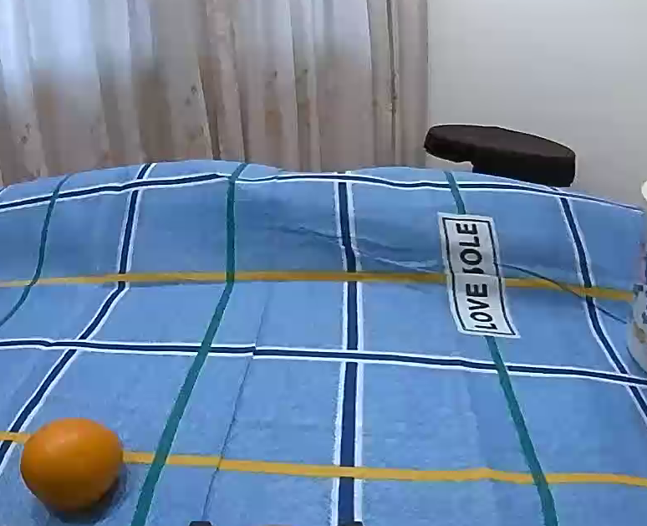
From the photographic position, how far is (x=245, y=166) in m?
0.383

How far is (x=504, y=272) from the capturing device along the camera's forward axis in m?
0.312

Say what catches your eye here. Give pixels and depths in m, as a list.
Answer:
- dark stool (500, 150): 1.822 m

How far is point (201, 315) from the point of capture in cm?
29.3

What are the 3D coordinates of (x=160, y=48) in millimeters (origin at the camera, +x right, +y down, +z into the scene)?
(-420, -617, 1291)

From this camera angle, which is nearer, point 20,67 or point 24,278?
point 24,278

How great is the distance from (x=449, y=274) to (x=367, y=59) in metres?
1.866

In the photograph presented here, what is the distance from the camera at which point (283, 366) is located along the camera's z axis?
24.6 centimetres

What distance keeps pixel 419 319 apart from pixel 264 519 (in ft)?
0.519

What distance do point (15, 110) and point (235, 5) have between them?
72.9 cm

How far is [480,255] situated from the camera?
12.43 inches

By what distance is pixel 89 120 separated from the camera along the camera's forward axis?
3.850 feet

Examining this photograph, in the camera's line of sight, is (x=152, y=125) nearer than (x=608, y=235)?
No

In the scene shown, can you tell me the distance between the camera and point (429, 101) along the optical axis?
2.420 metres

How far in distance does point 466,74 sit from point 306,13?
3.086 ft

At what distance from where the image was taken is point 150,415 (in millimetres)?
212

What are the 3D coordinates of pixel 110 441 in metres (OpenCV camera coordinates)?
(-0.080, 0.064, 0.171)

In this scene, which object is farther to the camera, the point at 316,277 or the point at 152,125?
the point at 152,125
